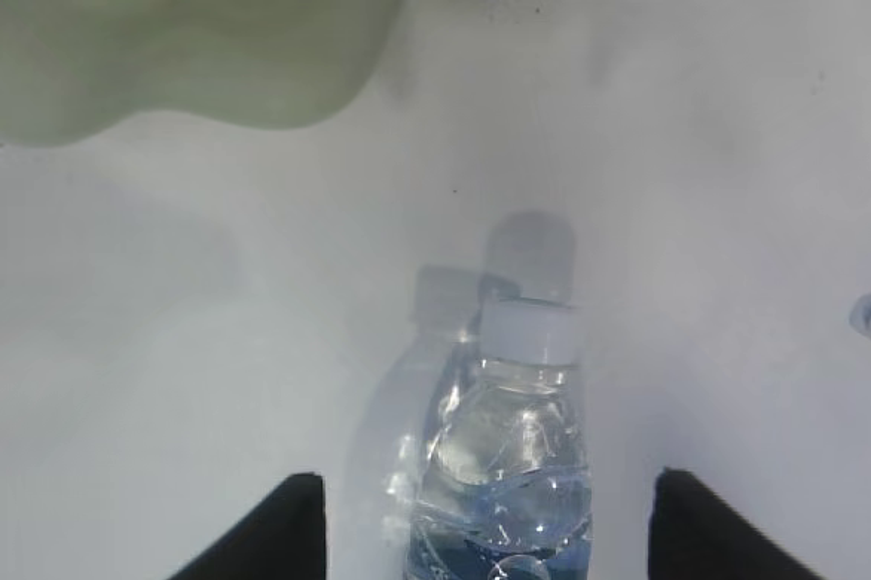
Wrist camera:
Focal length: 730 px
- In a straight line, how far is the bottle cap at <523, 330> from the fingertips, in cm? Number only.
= 10.5
